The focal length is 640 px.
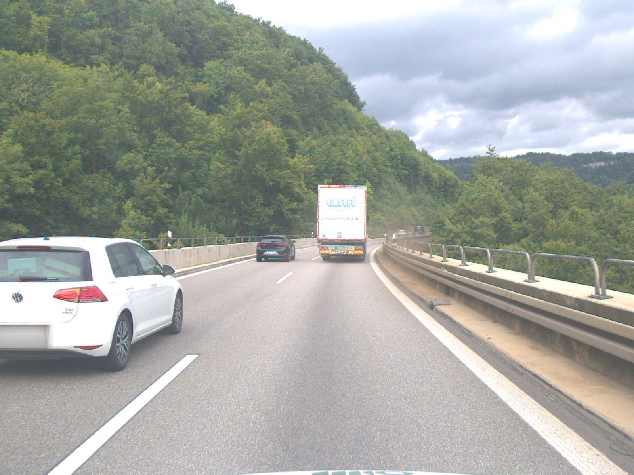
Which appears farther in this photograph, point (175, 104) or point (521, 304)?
point (175, 104)

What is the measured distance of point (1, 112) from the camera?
5532cm

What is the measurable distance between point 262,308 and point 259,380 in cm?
642

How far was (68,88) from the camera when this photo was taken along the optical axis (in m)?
61.6

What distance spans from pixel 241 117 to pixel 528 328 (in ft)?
232

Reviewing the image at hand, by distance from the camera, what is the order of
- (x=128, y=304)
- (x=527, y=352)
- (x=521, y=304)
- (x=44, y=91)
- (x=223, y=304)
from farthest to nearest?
(x=44, y=91) → (x=223, y=304) → (x=521, y=304) → (x=527, y=352) → (x=128, y=304)

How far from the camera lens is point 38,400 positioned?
5476 millimetres

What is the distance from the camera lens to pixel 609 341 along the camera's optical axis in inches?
235

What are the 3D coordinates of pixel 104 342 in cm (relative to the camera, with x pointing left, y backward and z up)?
(213, -645, -100)

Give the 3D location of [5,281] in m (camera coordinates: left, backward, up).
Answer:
(2.73, -5.65, -0.37)

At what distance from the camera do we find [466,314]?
37.6 ft

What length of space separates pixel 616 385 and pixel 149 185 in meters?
55.0

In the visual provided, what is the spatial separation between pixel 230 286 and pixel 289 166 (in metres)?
61.2

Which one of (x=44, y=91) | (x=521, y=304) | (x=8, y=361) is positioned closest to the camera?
(x=8, y=361)

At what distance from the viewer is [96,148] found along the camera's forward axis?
5989 centimetres

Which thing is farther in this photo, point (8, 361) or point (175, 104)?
point (175, 104)

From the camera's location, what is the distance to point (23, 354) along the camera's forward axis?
17.7ft

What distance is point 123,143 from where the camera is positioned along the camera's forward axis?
67941 mm

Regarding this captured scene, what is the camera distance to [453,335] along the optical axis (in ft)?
32.1

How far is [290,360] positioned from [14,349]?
3.45m

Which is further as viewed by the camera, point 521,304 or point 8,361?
point 521,304

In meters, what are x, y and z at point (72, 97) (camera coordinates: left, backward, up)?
(24.27, -64.03, 13.28)

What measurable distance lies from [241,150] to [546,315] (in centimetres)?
6448
